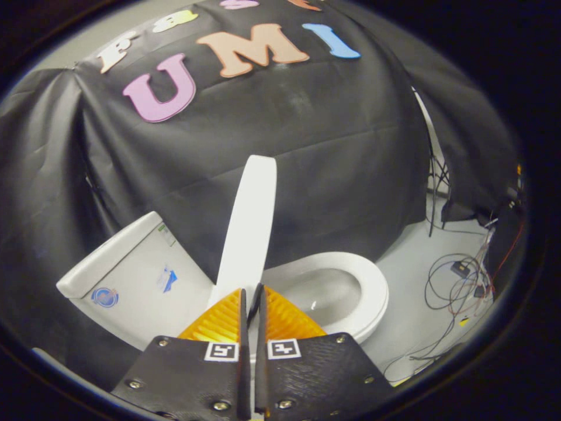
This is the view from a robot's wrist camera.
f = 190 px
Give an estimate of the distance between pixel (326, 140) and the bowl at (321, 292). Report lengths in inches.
23.1 inches.

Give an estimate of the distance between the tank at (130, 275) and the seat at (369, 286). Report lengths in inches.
19.5 inches.

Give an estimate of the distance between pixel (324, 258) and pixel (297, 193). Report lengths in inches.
13.3 inches.

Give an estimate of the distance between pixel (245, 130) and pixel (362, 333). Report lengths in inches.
30.0 inches.

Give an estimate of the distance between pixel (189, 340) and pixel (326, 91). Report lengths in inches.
32.3 inches.

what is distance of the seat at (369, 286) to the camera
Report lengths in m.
0.364 meters.

